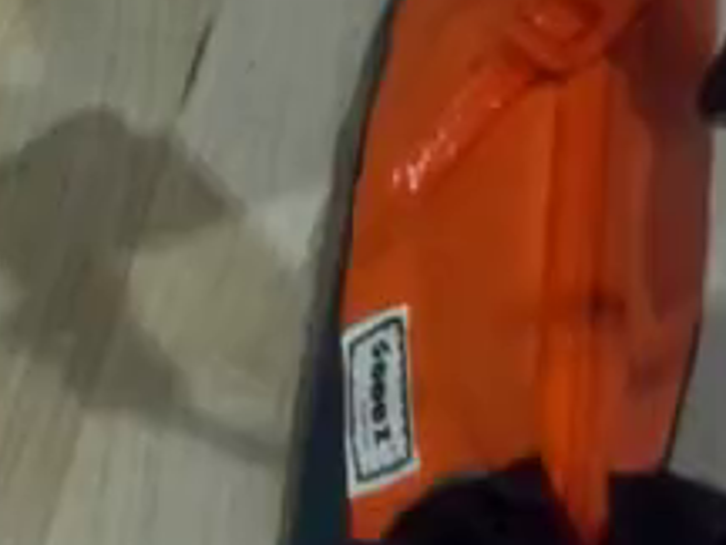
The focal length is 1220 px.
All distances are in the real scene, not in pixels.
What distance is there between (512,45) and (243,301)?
0.356 ft

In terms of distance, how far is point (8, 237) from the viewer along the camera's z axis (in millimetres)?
305

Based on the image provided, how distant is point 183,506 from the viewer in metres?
0.28

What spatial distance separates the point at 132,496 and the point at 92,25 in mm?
136

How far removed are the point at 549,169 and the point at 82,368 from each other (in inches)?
5.12

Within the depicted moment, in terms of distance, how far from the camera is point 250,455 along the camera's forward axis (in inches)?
11.39

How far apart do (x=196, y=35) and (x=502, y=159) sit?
5.90 inches

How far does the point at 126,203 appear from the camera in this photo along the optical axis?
31.6 cm

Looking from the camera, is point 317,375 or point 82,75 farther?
point 82,75

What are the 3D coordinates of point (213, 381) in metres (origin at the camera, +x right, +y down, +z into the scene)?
(-0.037, 0.027, 0.297)

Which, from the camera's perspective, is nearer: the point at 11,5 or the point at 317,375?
the point at 317,375

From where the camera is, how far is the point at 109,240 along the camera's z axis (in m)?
0.31

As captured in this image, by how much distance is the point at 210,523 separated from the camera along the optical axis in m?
0.28

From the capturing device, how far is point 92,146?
1.058ft

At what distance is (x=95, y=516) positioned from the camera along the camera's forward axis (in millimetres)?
274

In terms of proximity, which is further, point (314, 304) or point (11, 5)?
point (11, 5)

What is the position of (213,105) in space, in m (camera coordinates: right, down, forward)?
(-0.041, -0.045, 0.336)
